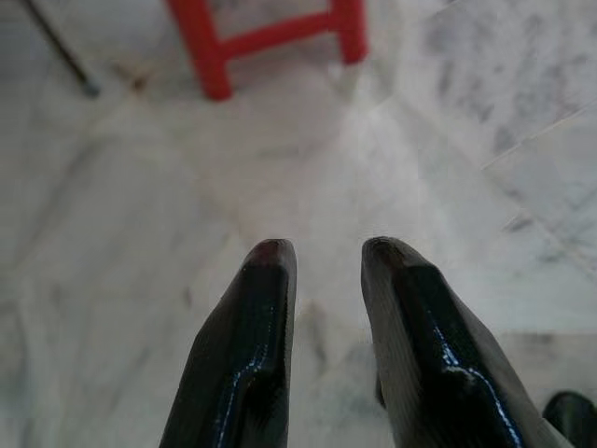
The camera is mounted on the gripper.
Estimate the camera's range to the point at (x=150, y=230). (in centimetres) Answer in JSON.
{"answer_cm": 78.3}
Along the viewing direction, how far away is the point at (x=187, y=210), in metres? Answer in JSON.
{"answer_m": 0.780}
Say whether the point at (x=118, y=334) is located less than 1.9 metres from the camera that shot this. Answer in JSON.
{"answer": true}
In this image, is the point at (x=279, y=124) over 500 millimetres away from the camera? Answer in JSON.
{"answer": true}
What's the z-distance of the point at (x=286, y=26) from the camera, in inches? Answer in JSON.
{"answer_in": 27.2}
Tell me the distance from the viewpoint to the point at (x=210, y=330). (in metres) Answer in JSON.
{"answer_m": 0.065}
